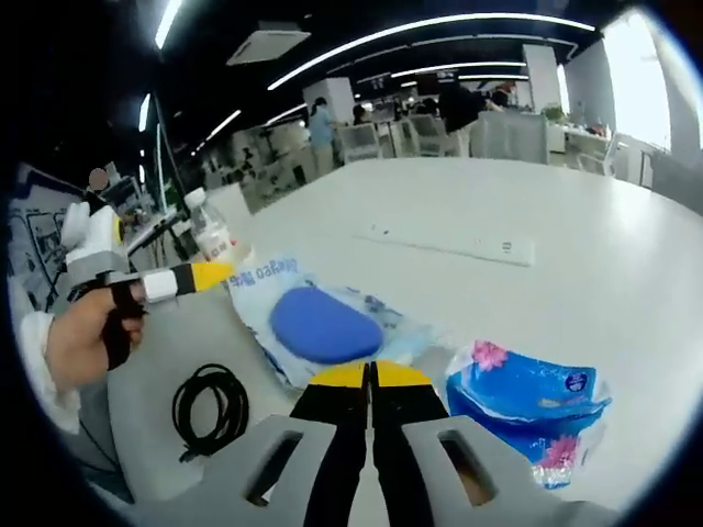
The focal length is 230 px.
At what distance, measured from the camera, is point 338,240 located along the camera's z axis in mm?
409

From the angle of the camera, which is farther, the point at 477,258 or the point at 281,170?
the point at 281,170

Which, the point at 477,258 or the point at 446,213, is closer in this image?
the point at 477,258

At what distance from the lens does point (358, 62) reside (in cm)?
408.9

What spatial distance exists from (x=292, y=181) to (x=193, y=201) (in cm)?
472.8

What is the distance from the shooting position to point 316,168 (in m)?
3.73

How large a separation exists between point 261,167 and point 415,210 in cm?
510.1

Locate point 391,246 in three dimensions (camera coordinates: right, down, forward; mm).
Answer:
(40, -15, 355)

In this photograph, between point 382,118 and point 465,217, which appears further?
point 382,118

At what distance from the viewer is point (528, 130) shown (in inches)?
36.64

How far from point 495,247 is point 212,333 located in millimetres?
423

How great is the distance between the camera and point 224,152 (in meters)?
4.06

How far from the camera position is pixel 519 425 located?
0.10 m

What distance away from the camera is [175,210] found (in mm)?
453

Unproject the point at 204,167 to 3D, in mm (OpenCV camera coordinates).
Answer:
(-3463, -1909, 3863)

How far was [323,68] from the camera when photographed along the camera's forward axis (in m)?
4.03

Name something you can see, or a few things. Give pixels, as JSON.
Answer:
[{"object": "blue tissue pack", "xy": [528, 408]}, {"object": "black cable coil", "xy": [211, 408]}]

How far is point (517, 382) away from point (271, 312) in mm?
262
